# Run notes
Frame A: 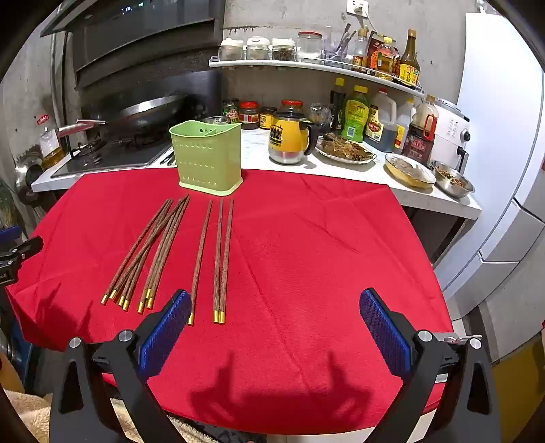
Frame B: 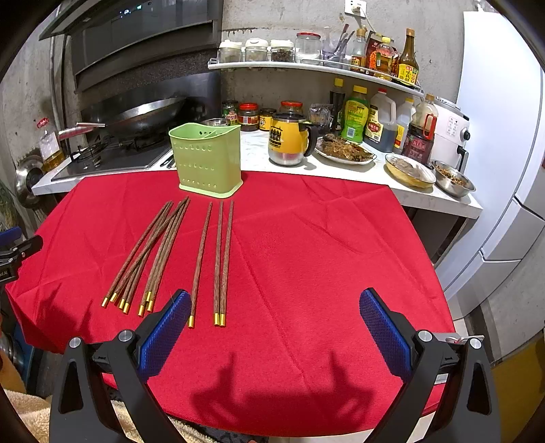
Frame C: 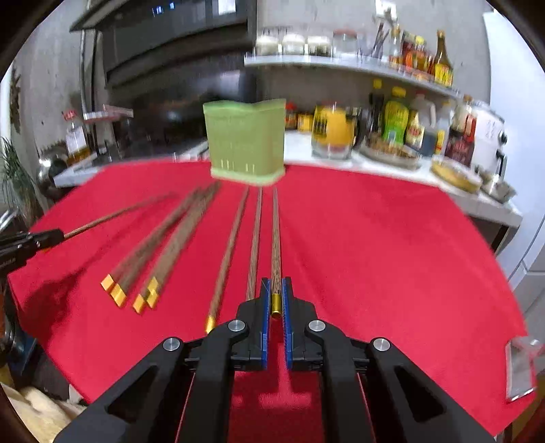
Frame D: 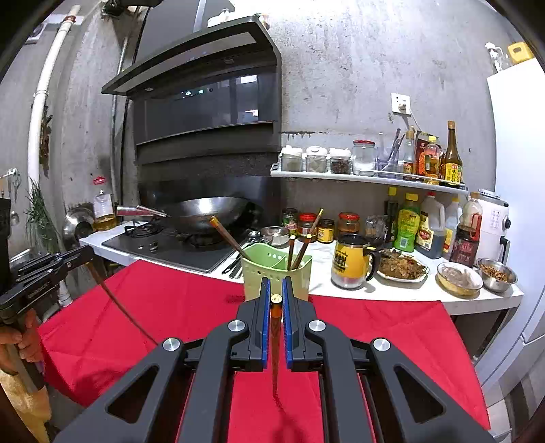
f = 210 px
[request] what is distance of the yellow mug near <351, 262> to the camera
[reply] 50.3 centimetres
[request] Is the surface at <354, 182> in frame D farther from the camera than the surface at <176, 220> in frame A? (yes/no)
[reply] Yes
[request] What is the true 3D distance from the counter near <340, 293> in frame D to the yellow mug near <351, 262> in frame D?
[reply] 9.1 centimetres
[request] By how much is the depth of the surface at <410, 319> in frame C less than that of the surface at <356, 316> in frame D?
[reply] 27.7 centimetres
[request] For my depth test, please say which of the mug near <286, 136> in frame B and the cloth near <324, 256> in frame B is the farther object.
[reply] The mug
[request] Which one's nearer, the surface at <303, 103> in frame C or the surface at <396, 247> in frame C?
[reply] The surface at <396, 247> in frame C
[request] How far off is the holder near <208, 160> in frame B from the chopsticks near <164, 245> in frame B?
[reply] 17.6 centimetres
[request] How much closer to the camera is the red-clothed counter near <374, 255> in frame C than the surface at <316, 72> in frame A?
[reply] 42.4 centimetres
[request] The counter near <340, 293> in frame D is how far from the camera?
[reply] 52.1 centimetres
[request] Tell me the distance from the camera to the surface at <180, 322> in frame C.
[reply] 15.3 centimetres
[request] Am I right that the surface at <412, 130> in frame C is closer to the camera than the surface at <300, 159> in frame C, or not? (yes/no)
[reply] No
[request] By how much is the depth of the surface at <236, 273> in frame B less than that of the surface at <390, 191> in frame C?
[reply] 5.0 centimetres
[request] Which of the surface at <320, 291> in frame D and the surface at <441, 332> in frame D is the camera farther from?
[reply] The surface at <320, 291> in frame D
